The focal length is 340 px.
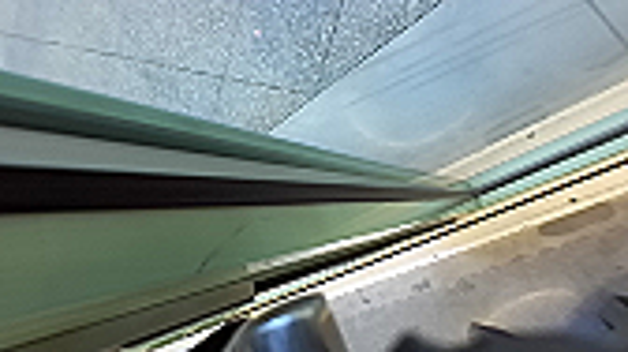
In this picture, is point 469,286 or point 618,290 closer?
point 618,290

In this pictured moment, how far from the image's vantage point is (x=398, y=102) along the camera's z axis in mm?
1064

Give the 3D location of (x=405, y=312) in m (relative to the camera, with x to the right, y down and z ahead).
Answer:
(0.284, 0.417, 1.023)

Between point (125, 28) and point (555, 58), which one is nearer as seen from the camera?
point (555, 58)

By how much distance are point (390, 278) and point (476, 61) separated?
693mm

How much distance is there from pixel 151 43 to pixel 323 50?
0.726 m

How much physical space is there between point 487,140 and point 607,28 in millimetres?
361

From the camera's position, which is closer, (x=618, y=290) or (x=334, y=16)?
(x=618, y=290)

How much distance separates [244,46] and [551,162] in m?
0.967

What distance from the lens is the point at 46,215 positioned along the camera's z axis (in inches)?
4.55

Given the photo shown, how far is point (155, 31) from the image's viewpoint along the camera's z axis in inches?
51.98

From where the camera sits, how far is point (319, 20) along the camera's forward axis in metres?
1.080

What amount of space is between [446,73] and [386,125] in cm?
23.3

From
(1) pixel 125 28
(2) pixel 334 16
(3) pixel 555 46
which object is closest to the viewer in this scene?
(3) pixel 555 46

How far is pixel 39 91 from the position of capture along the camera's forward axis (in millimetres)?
129

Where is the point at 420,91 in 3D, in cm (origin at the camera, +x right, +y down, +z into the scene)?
(33.2, -25.8, 103.2)

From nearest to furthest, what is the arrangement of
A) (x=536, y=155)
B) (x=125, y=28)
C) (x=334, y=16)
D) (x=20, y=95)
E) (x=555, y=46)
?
1. (x=20, y=95)
2. (x=536, y=155)
3. (x=555, y=46)
4. (x=334, y=16)
5. (x=125, y=28)

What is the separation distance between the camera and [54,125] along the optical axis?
13.1 centimetres

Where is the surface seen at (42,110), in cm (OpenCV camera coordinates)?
(-10.2, -2.5, 12.7)

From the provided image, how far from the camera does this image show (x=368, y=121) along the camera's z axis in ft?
3.612

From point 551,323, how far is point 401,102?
71.0 cm

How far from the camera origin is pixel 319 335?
117 millimetres

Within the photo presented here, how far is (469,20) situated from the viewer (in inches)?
37.56
